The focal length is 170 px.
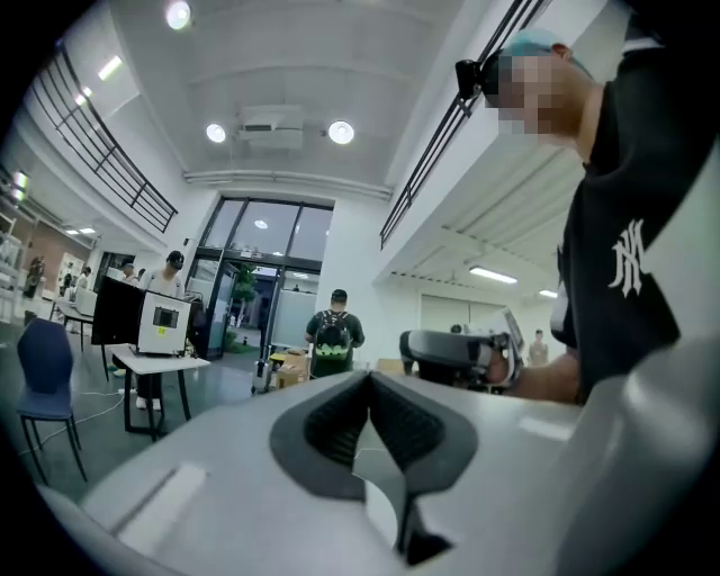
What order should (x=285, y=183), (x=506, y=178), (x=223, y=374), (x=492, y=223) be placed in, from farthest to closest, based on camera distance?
(x=285, y=183)
(x=223, y=374)
(x=492, y=223)
(x=506, y=178)

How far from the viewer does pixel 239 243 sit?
3.813 meters

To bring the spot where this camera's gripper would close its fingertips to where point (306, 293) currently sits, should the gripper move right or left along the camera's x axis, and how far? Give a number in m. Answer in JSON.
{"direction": "left", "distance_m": 1.406}

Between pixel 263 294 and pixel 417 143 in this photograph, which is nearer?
pixel 417 143

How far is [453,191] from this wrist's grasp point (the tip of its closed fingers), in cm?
159.8

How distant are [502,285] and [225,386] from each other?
6619 millimetres

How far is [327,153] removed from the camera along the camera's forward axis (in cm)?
379.4

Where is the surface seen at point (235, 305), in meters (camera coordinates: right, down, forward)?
(-3.728, 0.528, 4.162)

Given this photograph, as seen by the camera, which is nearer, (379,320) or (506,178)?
(506,178)

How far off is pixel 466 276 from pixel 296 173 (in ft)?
16.198

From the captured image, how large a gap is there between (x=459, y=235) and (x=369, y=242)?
7.751 feet

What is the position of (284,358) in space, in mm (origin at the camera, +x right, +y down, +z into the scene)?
(-1655, 1446, 3099)

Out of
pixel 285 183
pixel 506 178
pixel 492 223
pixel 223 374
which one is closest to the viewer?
pixel 506 178

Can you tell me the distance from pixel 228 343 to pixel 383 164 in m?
6.823

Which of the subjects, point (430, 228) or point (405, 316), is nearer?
point (430, 228)

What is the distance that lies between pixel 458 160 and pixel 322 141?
400.0 cm

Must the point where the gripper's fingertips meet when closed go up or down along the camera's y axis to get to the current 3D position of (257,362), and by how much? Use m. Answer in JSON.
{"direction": "down", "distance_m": 1.208}

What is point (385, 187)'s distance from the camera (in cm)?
417.7

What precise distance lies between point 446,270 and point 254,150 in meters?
6.084

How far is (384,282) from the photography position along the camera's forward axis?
13.081 ft

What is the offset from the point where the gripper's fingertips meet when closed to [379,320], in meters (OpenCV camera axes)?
(0.302, 0.689, 3.645)

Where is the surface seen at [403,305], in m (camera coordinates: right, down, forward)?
(0.890, 0.438, 3.970)

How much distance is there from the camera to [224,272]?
3578 mm

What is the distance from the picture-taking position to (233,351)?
168.12 inches

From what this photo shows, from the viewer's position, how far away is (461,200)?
4.371 feet

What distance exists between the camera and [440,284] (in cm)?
434.2

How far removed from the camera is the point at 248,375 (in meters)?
2.984
